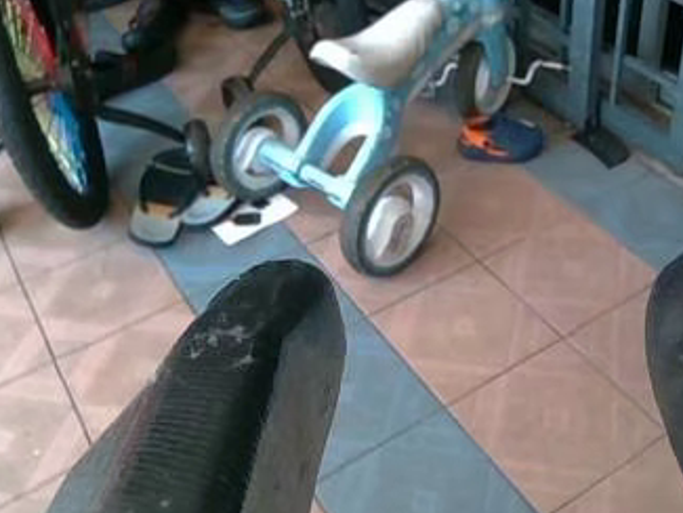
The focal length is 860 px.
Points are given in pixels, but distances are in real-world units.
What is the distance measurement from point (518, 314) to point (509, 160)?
0.32m

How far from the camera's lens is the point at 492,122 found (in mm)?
1377

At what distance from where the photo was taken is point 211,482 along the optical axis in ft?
0.20

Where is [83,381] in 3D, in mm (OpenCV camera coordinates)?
(-335, 164, 1165)

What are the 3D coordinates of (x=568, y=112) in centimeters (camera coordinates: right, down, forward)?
(37.7, -23.9, 137.6)

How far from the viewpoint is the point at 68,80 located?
1.30m

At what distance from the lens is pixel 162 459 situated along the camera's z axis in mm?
64

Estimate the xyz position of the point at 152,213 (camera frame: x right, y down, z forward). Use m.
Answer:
(-0.284, -0.066, 1.344)

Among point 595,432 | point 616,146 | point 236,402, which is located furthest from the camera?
point 616,146

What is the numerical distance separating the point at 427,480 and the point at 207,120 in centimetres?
82.6

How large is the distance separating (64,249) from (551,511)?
842mm

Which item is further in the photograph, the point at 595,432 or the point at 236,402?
the point at 595,432

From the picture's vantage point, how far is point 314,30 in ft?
4.93

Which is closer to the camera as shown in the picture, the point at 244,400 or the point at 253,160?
the point at 244,400

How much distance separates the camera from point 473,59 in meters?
1.36

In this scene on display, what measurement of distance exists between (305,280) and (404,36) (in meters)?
1.16

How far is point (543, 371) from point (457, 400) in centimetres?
11.6

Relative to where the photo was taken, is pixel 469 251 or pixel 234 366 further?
pixel 469 251

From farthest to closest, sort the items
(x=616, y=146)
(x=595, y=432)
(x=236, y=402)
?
1. (x=616, y=146)
2. (x=595, y=432)
3. (x=236, y=402)

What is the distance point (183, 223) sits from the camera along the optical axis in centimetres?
134.6

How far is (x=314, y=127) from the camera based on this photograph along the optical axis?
127.9 cm

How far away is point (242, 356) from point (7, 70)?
1.15m

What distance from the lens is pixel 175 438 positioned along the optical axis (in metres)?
0.07
